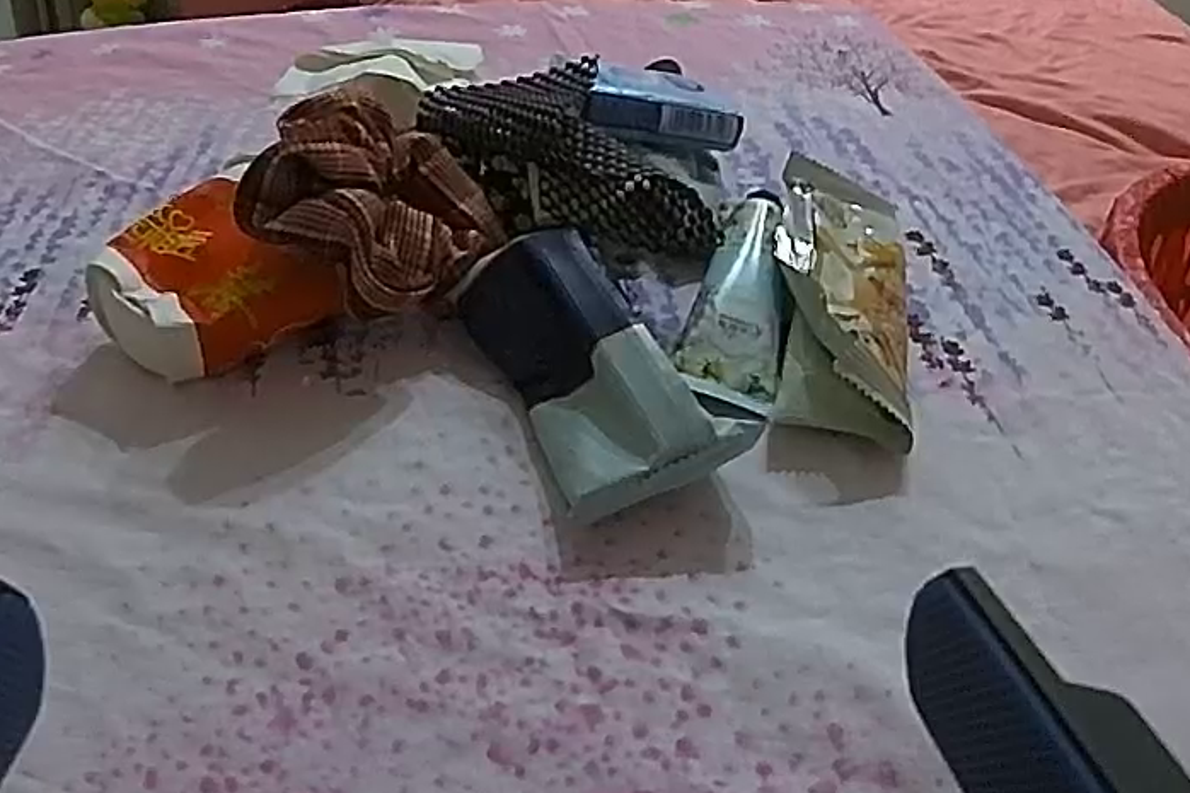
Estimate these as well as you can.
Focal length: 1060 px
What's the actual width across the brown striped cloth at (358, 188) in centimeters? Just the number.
7.8

